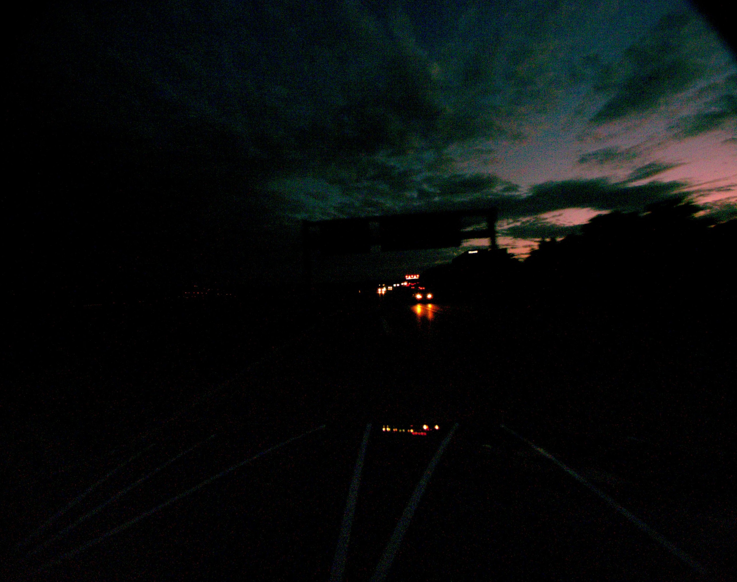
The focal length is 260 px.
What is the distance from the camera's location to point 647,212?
35430 mm

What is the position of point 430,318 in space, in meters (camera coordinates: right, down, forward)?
(3.45, 1.38, 14.80)

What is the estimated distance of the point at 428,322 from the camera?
1311cm

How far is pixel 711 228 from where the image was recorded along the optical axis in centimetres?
2945

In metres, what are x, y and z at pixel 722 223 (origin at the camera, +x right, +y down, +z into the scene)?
(45.76, -9.17, 33.61)

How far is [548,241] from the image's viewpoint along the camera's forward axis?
201 ft

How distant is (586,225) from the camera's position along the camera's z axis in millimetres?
44428

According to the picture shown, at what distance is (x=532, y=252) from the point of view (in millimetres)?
61808

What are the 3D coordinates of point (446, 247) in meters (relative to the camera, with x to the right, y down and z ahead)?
(8.75, -5.31, 29.52)

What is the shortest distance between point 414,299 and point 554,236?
142ft

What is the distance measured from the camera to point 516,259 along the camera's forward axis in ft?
246

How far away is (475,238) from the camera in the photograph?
2888 centimetres

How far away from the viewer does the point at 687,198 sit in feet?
109

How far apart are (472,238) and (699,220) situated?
89.9 ft

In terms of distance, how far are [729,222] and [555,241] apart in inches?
1048
